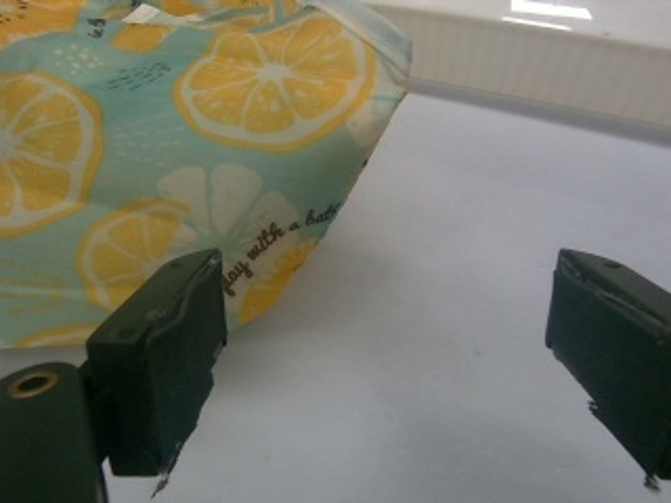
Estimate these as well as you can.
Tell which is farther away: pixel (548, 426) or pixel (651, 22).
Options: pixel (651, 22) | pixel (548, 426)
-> pixel (651, 22)
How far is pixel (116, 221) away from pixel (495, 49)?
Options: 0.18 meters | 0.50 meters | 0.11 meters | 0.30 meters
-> 0.18 meters
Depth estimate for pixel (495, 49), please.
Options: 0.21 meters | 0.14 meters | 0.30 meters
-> 0.21 meters
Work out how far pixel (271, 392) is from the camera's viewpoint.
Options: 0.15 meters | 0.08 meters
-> 0.15 meters
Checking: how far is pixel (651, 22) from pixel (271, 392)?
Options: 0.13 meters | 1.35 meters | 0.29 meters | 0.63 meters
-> 0.29 meters
